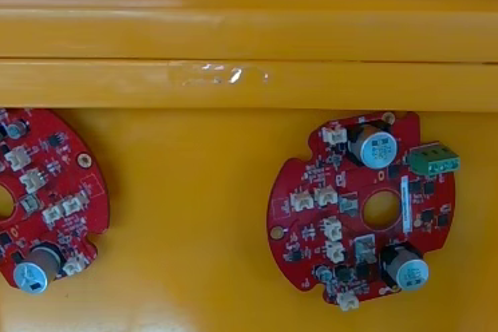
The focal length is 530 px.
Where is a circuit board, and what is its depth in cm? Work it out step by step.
Pixel: (303, 213)
Endpoints: (290, 281), (420, 143)
Apparent size = √((420 − 290)² + (281 − 143)²) = 190 px
True size ≈ 8.6 cm
Distance = focal length × true size / apparent size = 530 × 8.6 / 190 = 24.0 cm
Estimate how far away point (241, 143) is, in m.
0.24
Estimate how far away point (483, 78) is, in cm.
16.4
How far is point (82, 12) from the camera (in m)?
0.16
